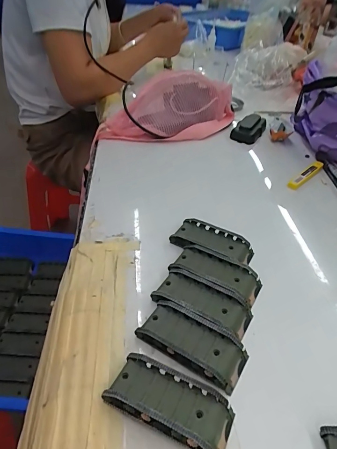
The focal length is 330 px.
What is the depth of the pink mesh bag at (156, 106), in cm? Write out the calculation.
Edges: (101, 123), (231, 123)
Actual size ≈ 25.7 cm
Size in pixels = 231 − 101 = 130 px
Depth = focal length × actual size / size in pixels = 330 × 25.7 / 130 = 65.2 cm
